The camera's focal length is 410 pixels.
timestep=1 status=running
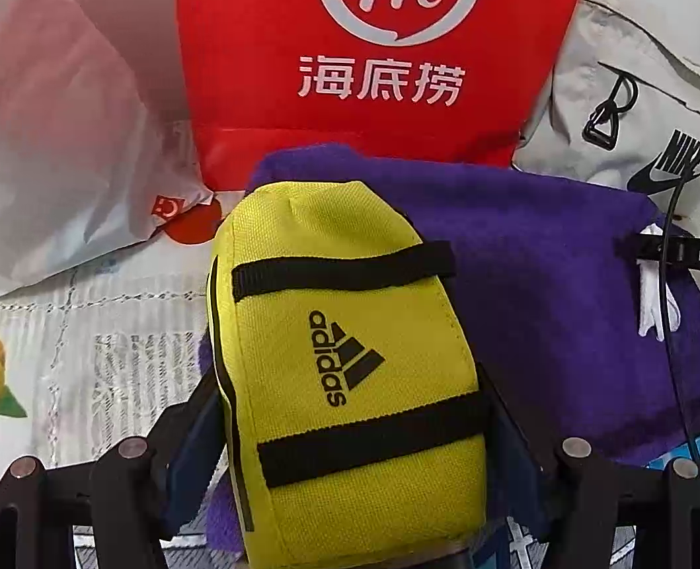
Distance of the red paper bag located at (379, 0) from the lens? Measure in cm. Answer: 16.8cm.
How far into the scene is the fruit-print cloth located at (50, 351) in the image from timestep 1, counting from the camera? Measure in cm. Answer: 18.5cm.
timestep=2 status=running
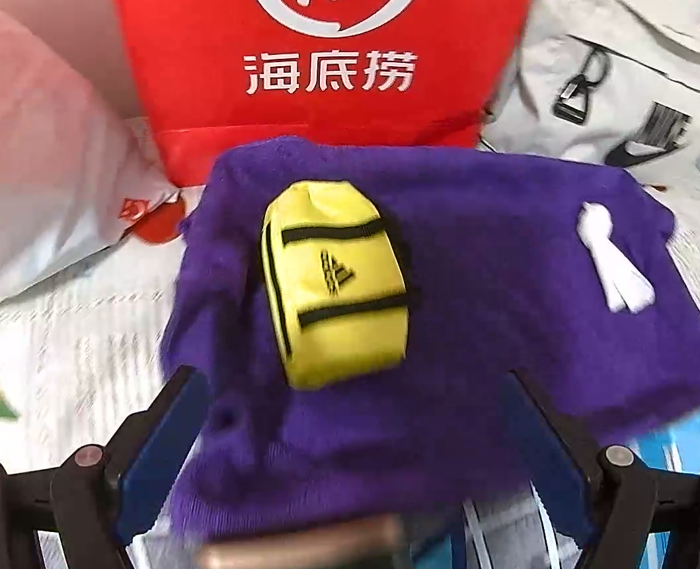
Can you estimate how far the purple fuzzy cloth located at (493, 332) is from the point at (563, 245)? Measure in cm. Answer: 10.3cm.
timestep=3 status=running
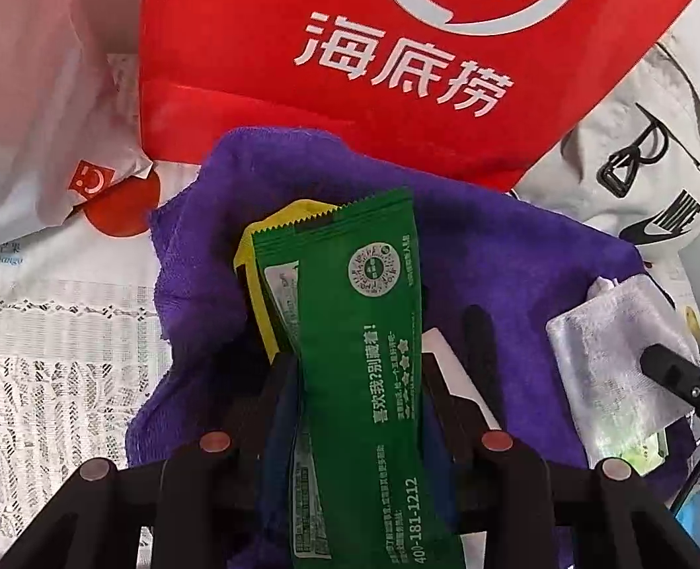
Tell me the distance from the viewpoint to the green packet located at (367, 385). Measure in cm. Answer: 10.9cm.
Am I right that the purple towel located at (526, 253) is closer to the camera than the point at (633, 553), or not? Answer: No.
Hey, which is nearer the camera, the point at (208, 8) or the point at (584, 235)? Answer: The point at (208, 8).
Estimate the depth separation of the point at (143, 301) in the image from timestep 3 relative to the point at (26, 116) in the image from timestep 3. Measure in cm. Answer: 5.8cm.
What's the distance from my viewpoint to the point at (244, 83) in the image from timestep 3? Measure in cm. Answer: 15.5cm.
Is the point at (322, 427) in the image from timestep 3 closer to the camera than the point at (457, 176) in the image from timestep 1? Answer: Yes.
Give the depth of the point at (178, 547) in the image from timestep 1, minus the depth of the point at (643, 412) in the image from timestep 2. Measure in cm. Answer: -6.3cm.
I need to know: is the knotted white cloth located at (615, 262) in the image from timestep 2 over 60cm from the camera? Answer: No.
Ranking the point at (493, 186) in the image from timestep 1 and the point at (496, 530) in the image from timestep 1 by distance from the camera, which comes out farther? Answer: The point at (493, 186) in the image from timestep 1.
